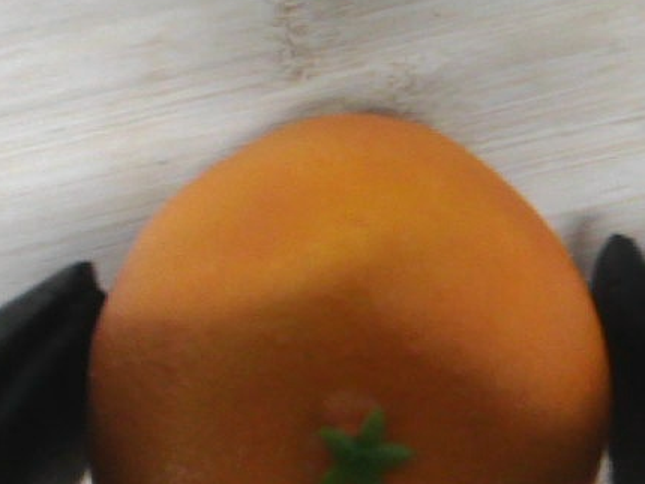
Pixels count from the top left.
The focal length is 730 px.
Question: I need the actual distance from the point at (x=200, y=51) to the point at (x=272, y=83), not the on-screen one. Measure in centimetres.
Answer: ~1.5 centimeters

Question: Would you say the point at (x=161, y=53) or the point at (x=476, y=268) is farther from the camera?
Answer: the point at (x=161, y=53)

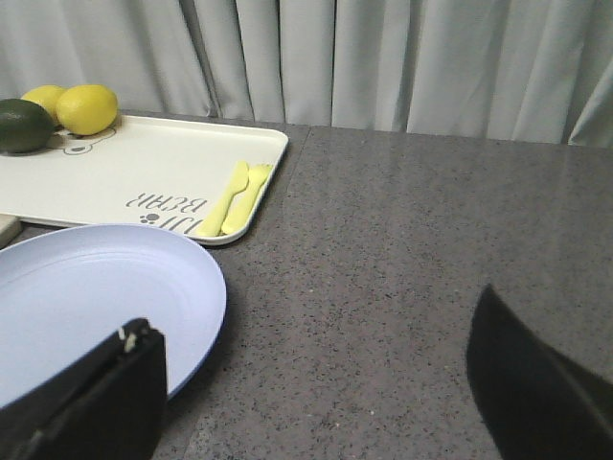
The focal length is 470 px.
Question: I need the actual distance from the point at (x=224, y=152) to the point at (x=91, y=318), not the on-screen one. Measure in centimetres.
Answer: ~30.0 centimeters

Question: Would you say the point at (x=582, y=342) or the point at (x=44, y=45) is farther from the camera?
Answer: the point at (x=44, y=45)

